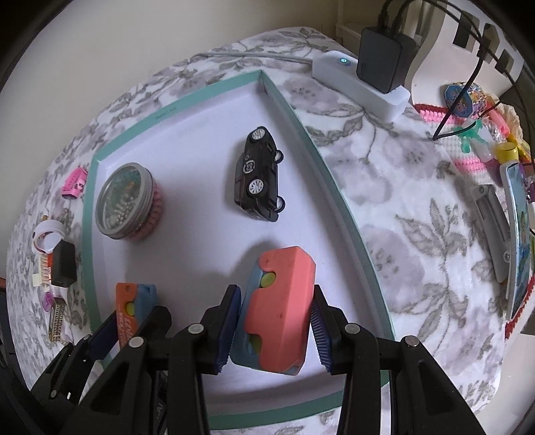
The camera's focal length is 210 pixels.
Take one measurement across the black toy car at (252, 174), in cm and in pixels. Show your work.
Real span ≈ 2.9 cm
Endpoints: (235, 174), (277, 174)
Span in pixels = 277 - 235 = 42 px
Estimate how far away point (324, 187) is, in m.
0.146
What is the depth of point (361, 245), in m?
0.116
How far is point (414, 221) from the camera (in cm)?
14.1
